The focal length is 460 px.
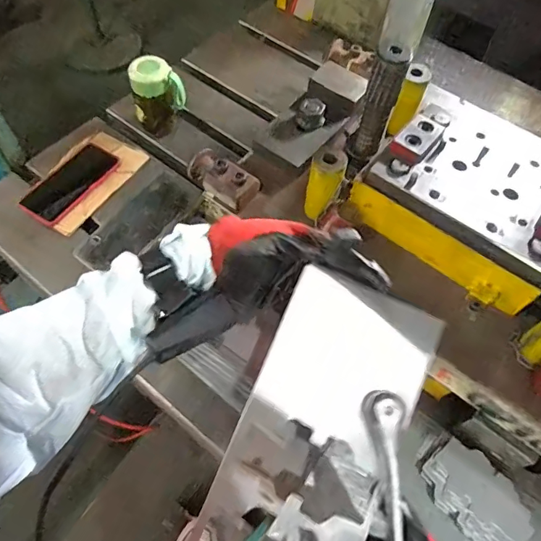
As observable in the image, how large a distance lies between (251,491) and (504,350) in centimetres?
33.4

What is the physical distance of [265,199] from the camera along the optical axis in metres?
0.599

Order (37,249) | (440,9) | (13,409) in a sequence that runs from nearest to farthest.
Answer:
(13,409), (37,249), (440,9)

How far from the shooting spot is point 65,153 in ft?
2.635

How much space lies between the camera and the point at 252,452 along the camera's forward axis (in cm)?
57.3

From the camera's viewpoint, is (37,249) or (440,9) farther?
(440,9)

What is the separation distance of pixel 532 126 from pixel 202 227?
3.696 feet

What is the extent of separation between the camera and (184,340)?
346 mm

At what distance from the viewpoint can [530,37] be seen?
1.622 m

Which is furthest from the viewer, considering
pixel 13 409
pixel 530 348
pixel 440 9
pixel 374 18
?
pixel 440 9

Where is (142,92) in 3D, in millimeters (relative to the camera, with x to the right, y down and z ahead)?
(-218, -305, 777)

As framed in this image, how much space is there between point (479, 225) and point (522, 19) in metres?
1.556

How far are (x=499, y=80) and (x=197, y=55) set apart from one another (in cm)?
85.9

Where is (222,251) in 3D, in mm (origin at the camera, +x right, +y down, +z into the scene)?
(-40, -16, 376)

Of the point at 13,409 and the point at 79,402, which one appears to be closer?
the point at 13,409

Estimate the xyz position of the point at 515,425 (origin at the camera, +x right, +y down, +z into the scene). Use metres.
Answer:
(0.265, 0.167, 0.505)

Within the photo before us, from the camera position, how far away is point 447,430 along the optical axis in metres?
0.593

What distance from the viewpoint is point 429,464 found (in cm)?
56.0

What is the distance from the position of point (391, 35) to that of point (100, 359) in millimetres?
950

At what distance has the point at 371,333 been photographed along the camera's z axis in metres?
0.381

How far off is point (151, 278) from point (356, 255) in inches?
6.84

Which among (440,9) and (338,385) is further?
(440,9)

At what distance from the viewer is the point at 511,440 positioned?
1.740 feet
